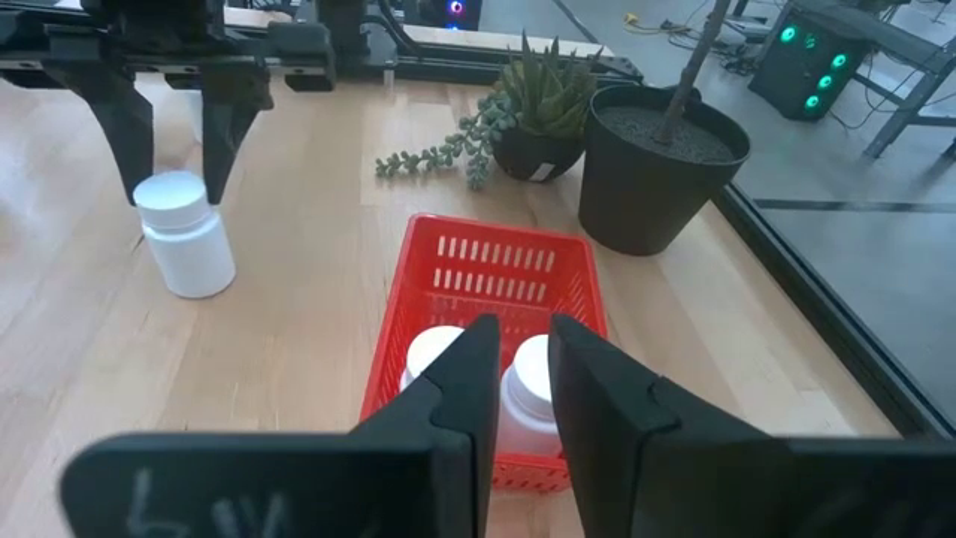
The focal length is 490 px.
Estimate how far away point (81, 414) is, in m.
0.238
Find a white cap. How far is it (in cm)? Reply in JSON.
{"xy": [171, 193], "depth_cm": 26.2}
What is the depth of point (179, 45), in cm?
26.8
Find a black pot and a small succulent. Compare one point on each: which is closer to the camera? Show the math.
Black pot: at (649, 189), depth: about 34.2 cm
Small succulent: at (535, 102), depth: about 39.0 cm
Compare the depths: 34.2 < 39.0
Closer: black pot
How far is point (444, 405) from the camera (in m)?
0.067
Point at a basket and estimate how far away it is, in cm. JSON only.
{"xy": [475, 269], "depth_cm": 31.7}
